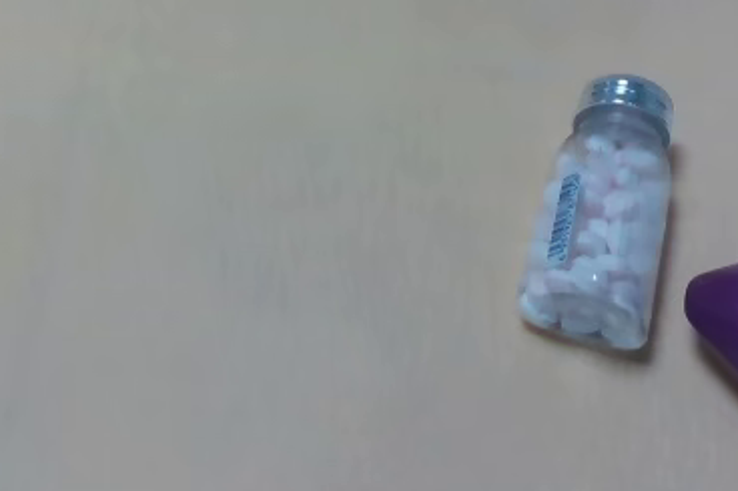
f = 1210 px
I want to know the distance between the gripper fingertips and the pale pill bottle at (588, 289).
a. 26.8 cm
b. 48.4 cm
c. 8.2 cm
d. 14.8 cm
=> a
